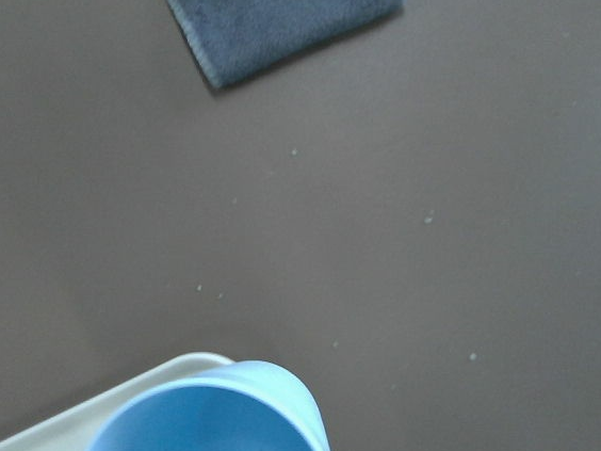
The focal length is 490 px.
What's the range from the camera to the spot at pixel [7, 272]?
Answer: 29.2 cm
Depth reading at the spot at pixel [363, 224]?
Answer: 27.7 cm
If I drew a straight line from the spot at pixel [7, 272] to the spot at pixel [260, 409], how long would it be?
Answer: 17.9 cm
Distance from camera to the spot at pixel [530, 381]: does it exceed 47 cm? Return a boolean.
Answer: False
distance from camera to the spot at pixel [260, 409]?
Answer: 22.7 cm
